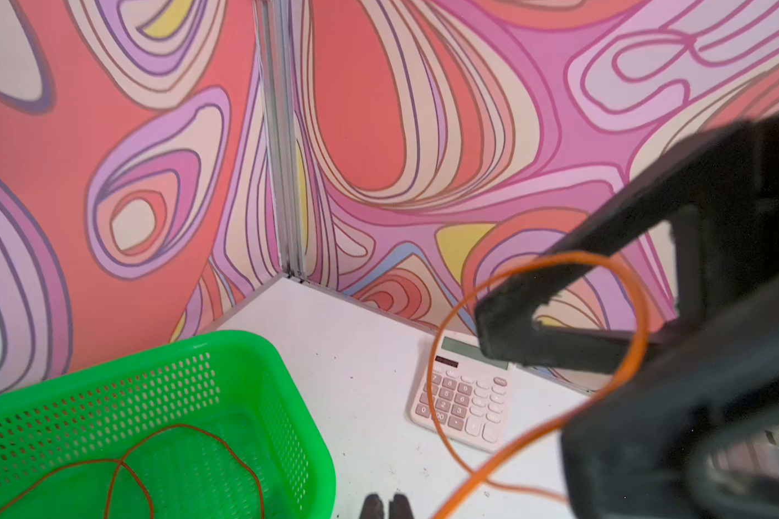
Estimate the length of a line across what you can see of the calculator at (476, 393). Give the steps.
Real span ≈ 11.7 cm
Endpoints: (425, 372), (508, 407)
Span in the image = sqrt((508 - 425)^2 + (407 - 372)^2) = 90 px
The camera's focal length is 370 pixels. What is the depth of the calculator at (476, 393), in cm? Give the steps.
Distance = focal length * real span / span in the image = 370 * 11.7 / 90 = 48.1 cm
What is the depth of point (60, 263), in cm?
41.2
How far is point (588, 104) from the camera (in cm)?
42.4
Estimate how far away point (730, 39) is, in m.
0.350
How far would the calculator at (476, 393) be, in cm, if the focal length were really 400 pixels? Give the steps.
Distance = focal length * real span / span in the image = 400 * 11.7 / 90 = 52.0 cm
